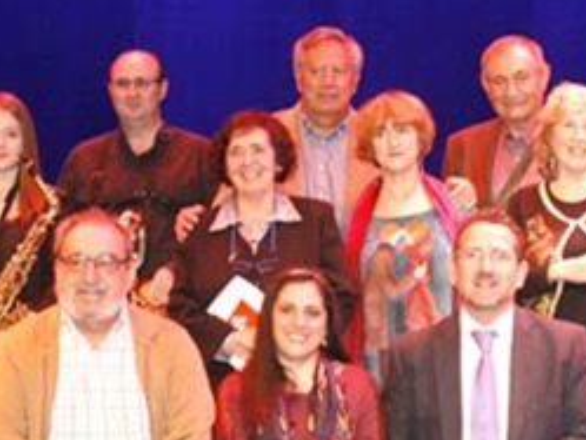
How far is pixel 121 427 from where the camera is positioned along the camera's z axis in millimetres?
4379

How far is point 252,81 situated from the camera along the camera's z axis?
840 centimetres

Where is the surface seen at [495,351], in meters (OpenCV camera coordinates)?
(0.54, 0.35, 4.50)

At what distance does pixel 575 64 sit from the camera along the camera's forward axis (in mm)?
8095

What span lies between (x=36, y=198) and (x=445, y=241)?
4.36 ft

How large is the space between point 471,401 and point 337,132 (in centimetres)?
154

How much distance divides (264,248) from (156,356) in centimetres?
76

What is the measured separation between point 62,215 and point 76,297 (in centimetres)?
111

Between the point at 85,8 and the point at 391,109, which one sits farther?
the point at 85,8

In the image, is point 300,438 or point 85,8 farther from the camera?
point 85,8

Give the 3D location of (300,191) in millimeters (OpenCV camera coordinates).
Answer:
(25, -95, 5722)

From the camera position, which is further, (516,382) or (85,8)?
(85,8)

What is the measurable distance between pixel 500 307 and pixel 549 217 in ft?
1.93

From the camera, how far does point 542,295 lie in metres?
4.99

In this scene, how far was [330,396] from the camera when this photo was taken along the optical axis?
4.46 m

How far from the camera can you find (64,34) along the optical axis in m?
8.58

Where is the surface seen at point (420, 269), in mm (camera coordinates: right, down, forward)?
(386, 150, 5110)

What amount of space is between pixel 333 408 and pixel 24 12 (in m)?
4.63

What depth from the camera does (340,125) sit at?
5.76 meters

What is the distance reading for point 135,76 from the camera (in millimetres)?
5561

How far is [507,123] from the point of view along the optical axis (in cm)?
563
